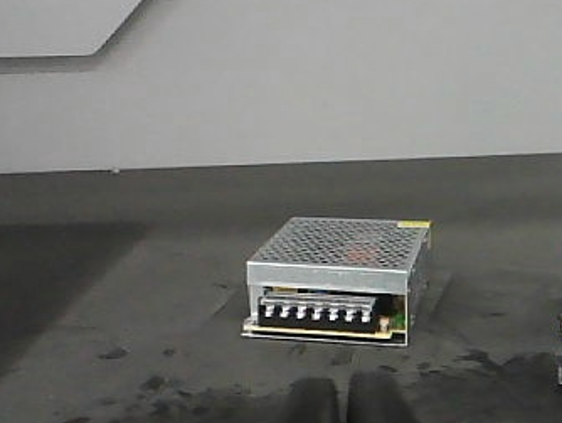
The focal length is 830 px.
nearer the camera, pixel x=74, y=167 or pixel x=270, y=373: pixel x=270, y=373
direct distance pixel x=74, y=167–pixel x=148, y=93 (cm): 12.4
camera range to pixel x=419, y=241 (cm): 51.5
Distance (pixel x=369, y=16, pixel x=559, y=257) (cm): 43.2
distance between pixel x=270, y=373 and pixel x=147, y=73 (cm): 58.8
pixel x=148, y=93 depth value (cm): 96.0
pixel x=147, y=73 camera distance (cm): 95.2
